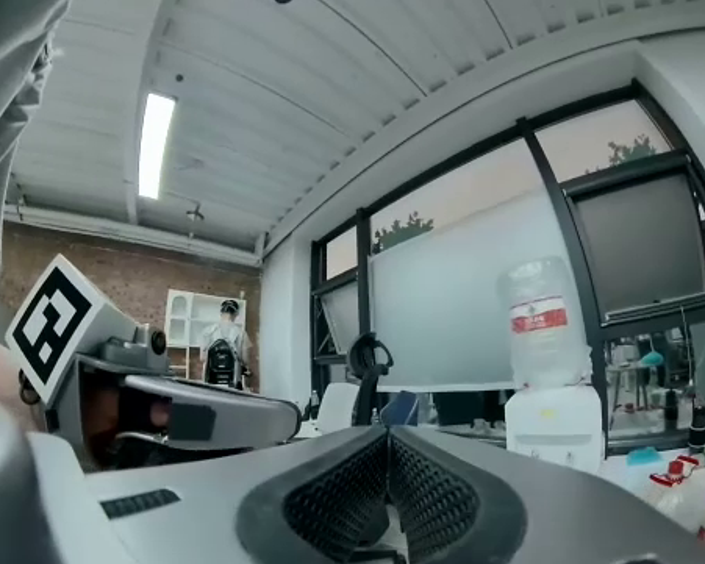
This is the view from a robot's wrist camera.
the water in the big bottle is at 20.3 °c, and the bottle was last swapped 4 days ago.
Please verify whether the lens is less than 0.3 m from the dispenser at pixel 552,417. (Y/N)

N

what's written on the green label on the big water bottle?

the label is actually red and white, and the writing is too blurry to read

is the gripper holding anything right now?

no, there's nothing between the gripper's fingers.

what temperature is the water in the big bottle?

20.3 °c

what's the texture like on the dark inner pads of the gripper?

a bumpy, grid-like texture

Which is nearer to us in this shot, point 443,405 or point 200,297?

point 443,405

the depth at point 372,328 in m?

2.1 m

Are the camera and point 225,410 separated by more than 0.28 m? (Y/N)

N

